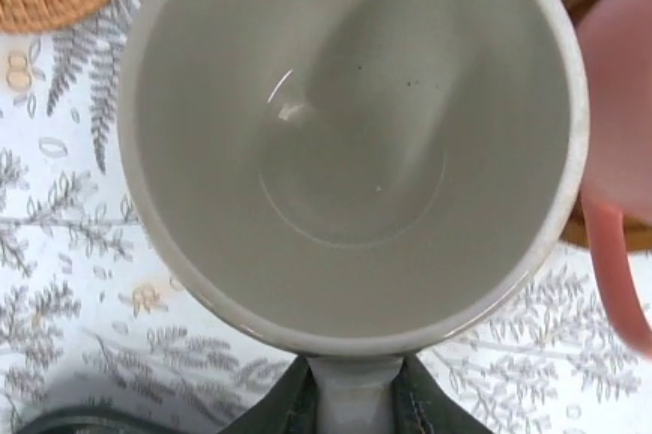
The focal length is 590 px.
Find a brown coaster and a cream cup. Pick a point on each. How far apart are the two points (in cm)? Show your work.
Brown coaster: at (643, 236), depth ≈ 23.1 cm
Cream cup: at (352, 129), depth ≈ 14.4 cm
Gap across the image ≈ 11.5 cm
Depth gap = 23.1 - 14.4 = 8.7 cm
Straight-line distance = √(gap across the image² + depth gap²) = √(11.5² + 8.7²) = 14.4 cm
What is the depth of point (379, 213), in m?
0.145
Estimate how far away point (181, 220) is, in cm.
10.4
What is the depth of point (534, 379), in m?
0.253
